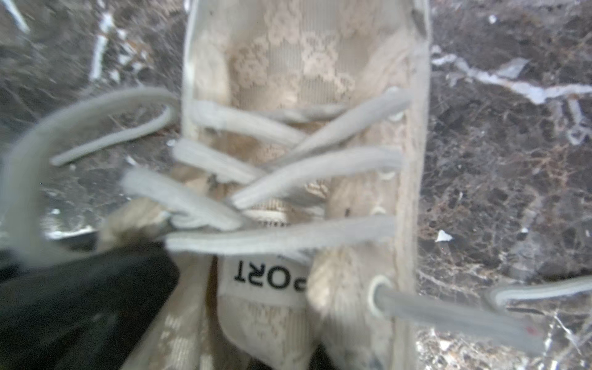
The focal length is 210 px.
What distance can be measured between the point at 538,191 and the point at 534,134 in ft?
0.087

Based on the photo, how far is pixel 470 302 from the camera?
112 millimetres

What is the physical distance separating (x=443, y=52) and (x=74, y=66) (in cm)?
20.9

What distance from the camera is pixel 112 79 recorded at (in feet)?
0.406

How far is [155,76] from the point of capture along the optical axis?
121 millimetres

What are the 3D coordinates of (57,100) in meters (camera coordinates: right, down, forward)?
(-0.146, -0.052, 0.128)

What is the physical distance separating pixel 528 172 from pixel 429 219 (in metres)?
0.051

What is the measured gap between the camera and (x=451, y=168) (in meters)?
0.108

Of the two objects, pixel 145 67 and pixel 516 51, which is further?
pixel 145 67

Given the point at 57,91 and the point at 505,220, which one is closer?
the point at 505,220

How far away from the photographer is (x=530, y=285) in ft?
0.353

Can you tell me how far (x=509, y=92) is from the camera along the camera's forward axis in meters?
0.102

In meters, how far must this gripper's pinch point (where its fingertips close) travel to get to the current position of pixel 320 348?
0.039

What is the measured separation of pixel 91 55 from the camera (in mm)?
124

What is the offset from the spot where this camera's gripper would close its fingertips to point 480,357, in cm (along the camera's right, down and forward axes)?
(10.3, 3.5, 1.8)

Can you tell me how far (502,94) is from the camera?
0.336 feet

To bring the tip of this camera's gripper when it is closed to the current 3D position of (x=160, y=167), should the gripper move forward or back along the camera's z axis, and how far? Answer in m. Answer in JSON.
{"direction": "forward", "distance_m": 0.029}

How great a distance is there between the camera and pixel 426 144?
108 millimetres

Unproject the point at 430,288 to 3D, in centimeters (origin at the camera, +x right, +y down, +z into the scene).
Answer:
(7.5, 5.0, 11.4)

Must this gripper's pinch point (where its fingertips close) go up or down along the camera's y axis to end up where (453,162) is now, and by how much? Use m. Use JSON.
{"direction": "up", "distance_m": 0.064}

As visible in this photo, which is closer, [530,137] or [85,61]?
[530,137]

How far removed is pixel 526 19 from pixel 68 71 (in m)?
0.249

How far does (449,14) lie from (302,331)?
0.481ft

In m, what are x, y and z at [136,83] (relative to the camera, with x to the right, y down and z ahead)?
(-0.093, -0.059, 0.123)

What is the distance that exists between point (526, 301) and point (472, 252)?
0.118 feet
